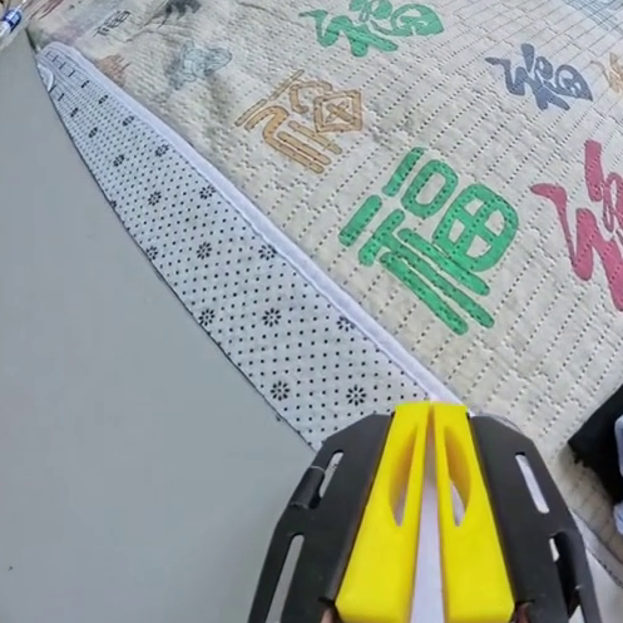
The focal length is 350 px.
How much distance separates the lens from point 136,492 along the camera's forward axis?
1.020ft

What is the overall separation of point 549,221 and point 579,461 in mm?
241

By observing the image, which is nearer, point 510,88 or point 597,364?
point 597,364

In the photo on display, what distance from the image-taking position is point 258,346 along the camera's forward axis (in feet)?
1.025

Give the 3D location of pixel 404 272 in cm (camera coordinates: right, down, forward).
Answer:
(8.0, -3.6, 30.6)

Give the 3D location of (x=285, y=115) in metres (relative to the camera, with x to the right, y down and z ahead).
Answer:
(-0.040, -0.210, 0.366)

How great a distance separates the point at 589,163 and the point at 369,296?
11.53 inches

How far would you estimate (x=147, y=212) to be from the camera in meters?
0.368

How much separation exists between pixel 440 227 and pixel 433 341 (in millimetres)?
107

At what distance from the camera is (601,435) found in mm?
221

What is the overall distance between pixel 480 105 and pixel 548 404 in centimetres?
32.7

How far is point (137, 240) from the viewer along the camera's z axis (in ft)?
1.190

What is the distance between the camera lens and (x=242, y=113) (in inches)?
14.80

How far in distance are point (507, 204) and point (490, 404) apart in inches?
7.67

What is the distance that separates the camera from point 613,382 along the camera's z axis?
243 mm

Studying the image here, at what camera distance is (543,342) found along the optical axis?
0.887 feet

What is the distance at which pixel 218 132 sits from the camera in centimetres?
37.6

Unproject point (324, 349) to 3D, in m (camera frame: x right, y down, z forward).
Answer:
(0.010, 0.031, 0.302)

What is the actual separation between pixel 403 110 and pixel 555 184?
0.580 ft
